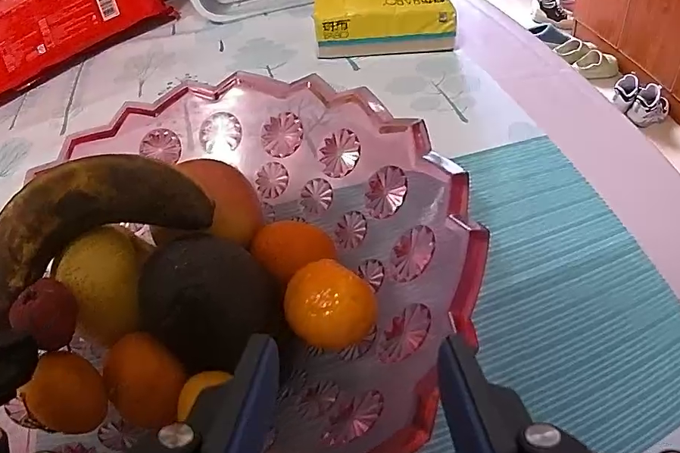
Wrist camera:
Input: Tell me the coordinates of the yellow tissue pack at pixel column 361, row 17 in the camera's frame of reference, where the axes are x right, y down, z forward, in centimetres.
Output: (0.4, -19.2, 39.8)
